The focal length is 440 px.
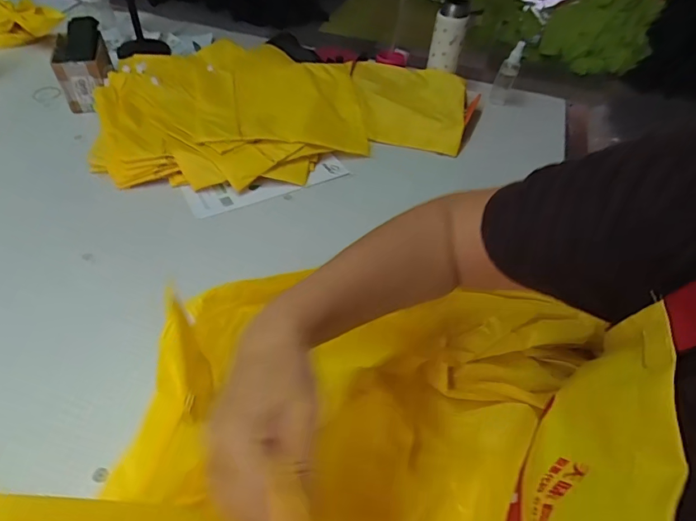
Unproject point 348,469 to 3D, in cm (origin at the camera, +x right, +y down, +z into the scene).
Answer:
(0.0, 19.7, 41.0)

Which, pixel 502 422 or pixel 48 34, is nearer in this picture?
pixel 502 422

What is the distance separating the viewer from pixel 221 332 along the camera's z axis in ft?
1.680

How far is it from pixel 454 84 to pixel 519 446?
2.614 feet

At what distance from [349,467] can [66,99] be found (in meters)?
0.914

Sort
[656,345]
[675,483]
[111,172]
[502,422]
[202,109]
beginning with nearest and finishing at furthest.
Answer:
[675,483], [656,345], [502,422], [111,172], [202,109]

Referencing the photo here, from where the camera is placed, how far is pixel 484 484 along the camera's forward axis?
1.560ft

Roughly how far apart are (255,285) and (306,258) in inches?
11.67

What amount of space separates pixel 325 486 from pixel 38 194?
68.4 centimetres

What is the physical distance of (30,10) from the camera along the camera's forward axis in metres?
1.012

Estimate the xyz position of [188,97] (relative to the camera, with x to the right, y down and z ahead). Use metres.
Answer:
(-0.323, -0.330, 0.877)

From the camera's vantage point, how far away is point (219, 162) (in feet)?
2.445

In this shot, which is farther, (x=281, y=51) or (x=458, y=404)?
(x=281, y=51)

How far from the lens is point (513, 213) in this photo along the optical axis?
1.038 feet

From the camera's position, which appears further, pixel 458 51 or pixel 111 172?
pixel 458 51

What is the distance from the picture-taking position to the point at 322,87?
0.919 meters

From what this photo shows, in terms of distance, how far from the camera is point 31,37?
1.051 metres

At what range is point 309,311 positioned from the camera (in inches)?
10.72

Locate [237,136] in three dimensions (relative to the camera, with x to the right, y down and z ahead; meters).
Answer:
(-0.199, -0.222, 0.778)

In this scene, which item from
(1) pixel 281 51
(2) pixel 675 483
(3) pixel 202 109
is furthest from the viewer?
(1) pixel 281 51

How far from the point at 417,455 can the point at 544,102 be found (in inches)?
37.81

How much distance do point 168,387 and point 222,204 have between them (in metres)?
0.415

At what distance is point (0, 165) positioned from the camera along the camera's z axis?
75.7 cm
